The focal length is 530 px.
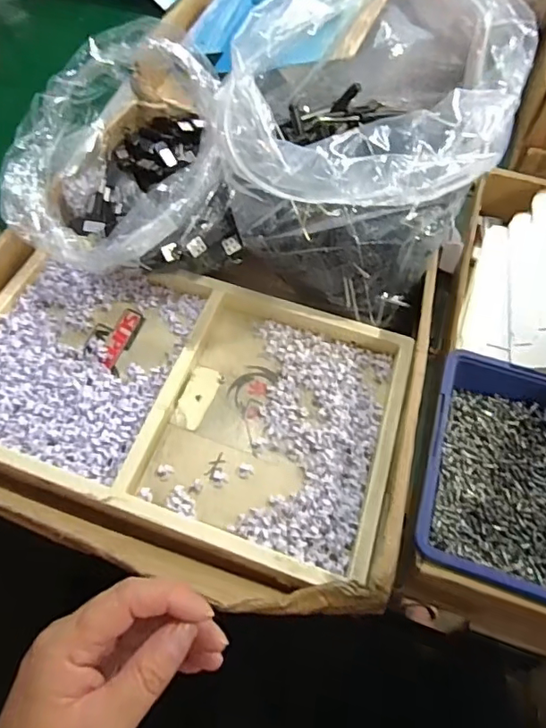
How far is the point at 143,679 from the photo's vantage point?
0.25 m

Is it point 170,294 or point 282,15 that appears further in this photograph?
point 170,294

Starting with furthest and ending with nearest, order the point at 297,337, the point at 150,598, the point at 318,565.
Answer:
the point at 297,337 > the point at 318,565 > the point at 150,598

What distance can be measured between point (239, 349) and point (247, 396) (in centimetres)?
4.2

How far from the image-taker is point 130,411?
39.2 cm

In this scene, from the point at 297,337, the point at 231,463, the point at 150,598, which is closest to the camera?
the point at 150,598

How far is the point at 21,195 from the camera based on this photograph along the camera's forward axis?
1.329 feet

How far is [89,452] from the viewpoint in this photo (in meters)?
0.37

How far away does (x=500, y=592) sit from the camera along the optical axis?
0.32 meters

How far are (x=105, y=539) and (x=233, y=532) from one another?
0.08 m

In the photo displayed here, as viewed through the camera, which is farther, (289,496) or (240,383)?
(240,383)

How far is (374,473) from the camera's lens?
370 millimetres

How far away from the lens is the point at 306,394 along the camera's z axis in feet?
1.35

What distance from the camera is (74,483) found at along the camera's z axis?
35.2 centimetres

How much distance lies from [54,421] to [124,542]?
102 mm

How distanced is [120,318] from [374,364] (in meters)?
0.21

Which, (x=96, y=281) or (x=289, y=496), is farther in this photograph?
(x=96, y=281)

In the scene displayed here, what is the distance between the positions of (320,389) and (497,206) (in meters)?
0.25

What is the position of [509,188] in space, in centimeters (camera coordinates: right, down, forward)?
(21.6, -16.1, 47.9)

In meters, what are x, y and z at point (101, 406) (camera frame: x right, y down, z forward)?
(-0.126, 0.030, 0.391)

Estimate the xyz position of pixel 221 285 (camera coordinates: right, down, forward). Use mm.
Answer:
(-44, -67, 440)

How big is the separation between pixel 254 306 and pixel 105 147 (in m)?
0.23

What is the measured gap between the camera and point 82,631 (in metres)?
0.25
